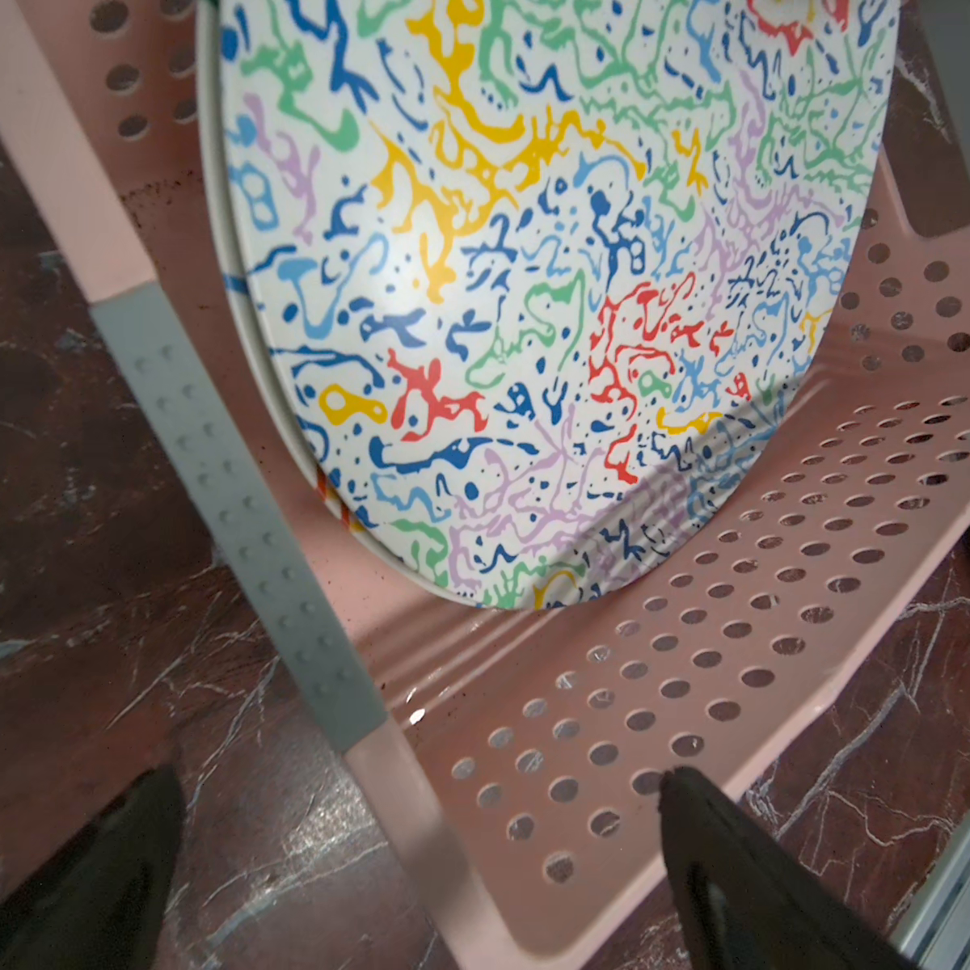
Determine how far the end effector tips are from the basket seen at <35, 119>. Answer: 4.6 inches
